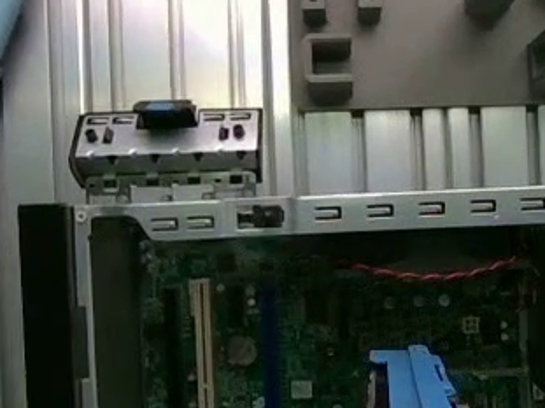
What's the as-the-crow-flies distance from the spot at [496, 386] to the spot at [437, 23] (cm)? 24.3 cm
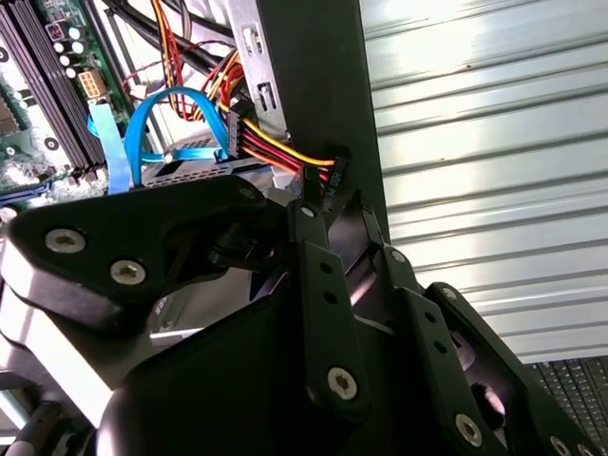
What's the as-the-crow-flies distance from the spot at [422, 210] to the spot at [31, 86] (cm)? 36.0 cm
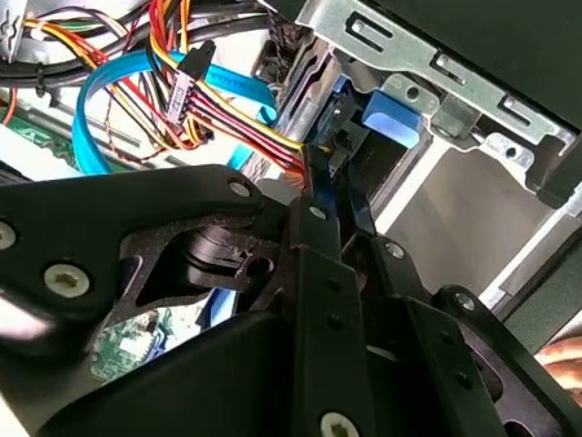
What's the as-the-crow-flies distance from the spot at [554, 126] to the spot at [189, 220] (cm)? 10.2 cm
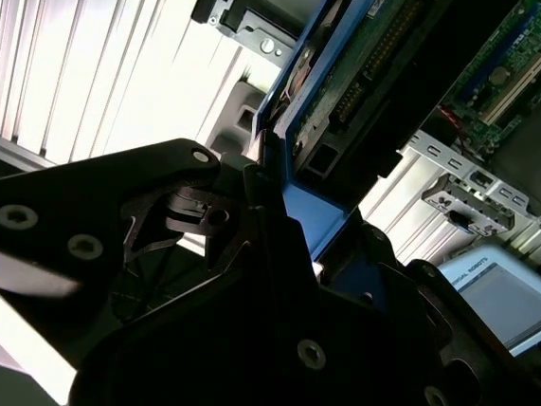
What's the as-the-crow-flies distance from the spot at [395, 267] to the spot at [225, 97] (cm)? 38.8 cm
